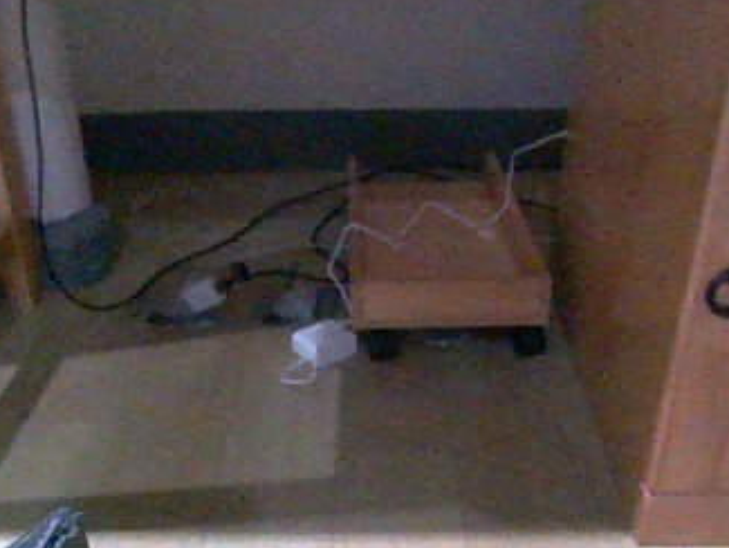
Q: Need depth of the point at (37, 508) from the camera.
A: 91.1 centimeters.
Q: quick check: the point at (694, 403) or the point at (153, 358) closer to cam?
A: The point at (694, 403).
Q: depth from camera for the point at (465, 517)
A: 89.5 centimeters.
Q: Does the point at (555, 358) or the point at (656, 434) sit farther from the camera?
A: The point at (555, 358).
Q: Tell me the distance from the camera to the point at (694, 331).
A: 74.4 centimeters.
Q: Please determine how far apart the point at (465, 517) and the point at (694, 331) are.
A: 30.5 centimeters.
